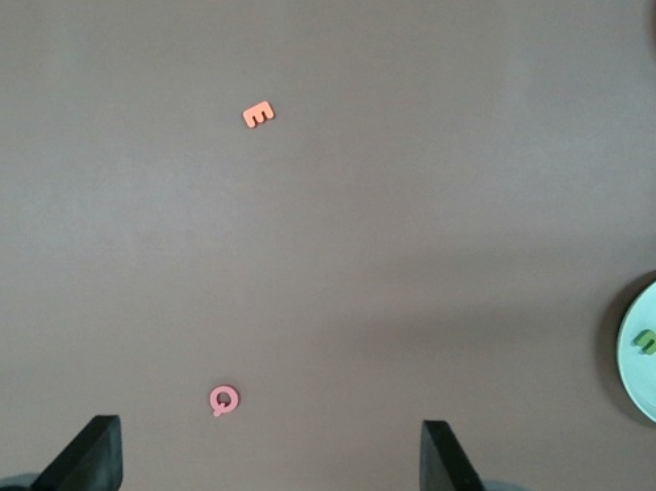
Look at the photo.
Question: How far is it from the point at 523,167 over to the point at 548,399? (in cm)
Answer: That's roughly 27.8 cm.

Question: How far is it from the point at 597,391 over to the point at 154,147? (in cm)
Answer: That's roughly 59.8 cm.

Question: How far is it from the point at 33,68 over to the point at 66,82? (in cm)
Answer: That's roughly 4.1 cm.

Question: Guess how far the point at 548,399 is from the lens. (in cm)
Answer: Roughly 61.6 cm.

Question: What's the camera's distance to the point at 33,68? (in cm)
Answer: Looks like 56.9 cm.

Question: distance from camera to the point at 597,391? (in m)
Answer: 0.619 m, roughly.

